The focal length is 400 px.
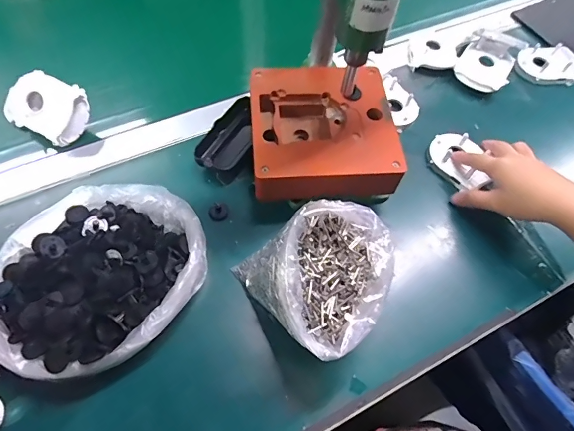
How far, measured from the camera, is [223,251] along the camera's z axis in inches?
16.56

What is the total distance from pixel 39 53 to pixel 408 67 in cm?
124.0

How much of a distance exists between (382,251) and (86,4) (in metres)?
1.195

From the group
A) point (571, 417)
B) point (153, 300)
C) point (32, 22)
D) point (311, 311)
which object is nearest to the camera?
point (311, 311)

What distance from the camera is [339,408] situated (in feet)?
1.158

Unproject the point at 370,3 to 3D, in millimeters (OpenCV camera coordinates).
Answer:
(62, -156, 294)

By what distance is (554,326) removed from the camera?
54.7 centimetres

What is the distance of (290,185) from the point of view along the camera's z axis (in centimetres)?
43.4

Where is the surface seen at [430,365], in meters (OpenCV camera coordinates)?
(0.133, 0.138, 0.369)

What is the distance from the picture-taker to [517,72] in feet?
1.834

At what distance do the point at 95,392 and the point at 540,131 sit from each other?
61.8 centimetres

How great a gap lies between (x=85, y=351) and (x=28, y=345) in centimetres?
4.8

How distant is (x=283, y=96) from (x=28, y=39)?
1.199m

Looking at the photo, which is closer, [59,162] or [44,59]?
[59,162]

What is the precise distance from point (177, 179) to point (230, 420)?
0.868 ft

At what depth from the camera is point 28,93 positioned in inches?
17.98

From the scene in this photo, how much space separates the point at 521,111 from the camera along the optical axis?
0.548m

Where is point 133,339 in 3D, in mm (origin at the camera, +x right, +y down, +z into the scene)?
(-128, 103, 333)

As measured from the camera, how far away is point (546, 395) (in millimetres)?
511

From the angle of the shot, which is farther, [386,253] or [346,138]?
[346,138]

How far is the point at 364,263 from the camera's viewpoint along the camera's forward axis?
33.0 centimetres

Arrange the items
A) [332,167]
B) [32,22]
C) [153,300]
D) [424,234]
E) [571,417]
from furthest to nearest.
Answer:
1. [32,22]
2. [571,417]
3. [424,234]
4. [332,167]
5. [153,300]

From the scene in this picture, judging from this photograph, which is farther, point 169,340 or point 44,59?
point 44,59
